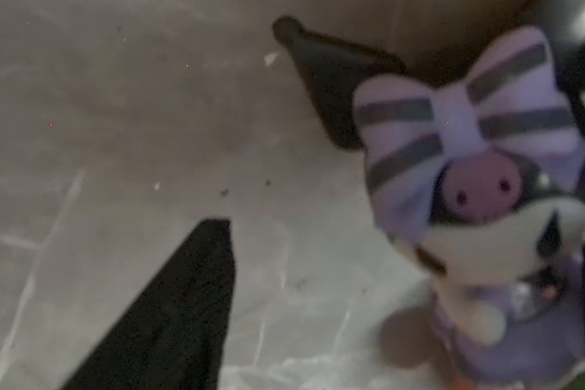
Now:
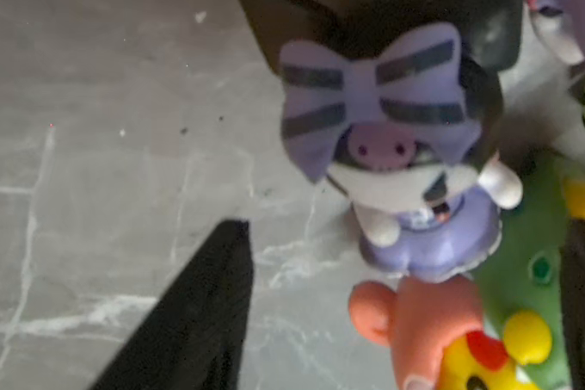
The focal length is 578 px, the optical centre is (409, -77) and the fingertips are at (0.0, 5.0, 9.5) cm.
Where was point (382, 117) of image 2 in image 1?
[481, 146]
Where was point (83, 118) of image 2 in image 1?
[118, 162]
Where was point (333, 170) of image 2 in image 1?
[424, 228]
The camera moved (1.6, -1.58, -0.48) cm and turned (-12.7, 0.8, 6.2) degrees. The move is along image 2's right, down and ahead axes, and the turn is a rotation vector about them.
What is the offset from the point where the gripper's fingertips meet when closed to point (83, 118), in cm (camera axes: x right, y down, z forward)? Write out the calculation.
In image 1: (118, 162)
Lens distortion: small
Without the rotation = (118, 162) rotated by (12.7, -0.8, -6.2) degrees = (147, 52)
Parallax in y = 52 - 118 = -66 px
Pixels from centre = 52 - (-77) = 129 px
Depth = (focal length * move down - pixels from centre * move ahead) / parallax = (578 * (-1.58) - 129 * (-0.48)) / (-66) = (-913.24 - (-61.92)) / (-66) = -851.32 / (-66) = 12.9 cm
Right of the camera ~ -7.3 cm
Down from the camera ~ 4.1 cm
From the fingertips = (right, down, depth) - fingertips = (-7.3, 4.1, 12.9) - (0.0, 5.0, 9.5) = (-7.3, -0.9, 3.4) cm
Would the fingertips close on that exact spot? no
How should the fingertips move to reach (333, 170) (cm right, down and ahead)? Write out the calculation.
In image 1: (424, 228)
Lens distortion: small
Without the rotation = (424, 228) rotated by (12.7, -0.8, -6.2) degrees = (439, 77)
Parallax in x = 439 - 333 = 106 px
Pixels from centre = 439 - 409 = 30 px
Depth = (focal length * move right - pixels from centre * move ahead) / parallax = (578 * 1.6 - 30 * (-0.48)) / 106 = (924.8 - (-14.4)) / 106 = 939.2 / 106 = 8.9 cm
Right of the camera ~ -1.2 cm
Down from the camera ~ 3.5 cm
From the fingertips = (right, down, depth) - fingertips = (-1.2, 3.5, 8.9) - (0.0, 5.0, 9.5) = (-1.2, -1.5, -0.6) cm
Would the fingertips close on that exact spot? maybe
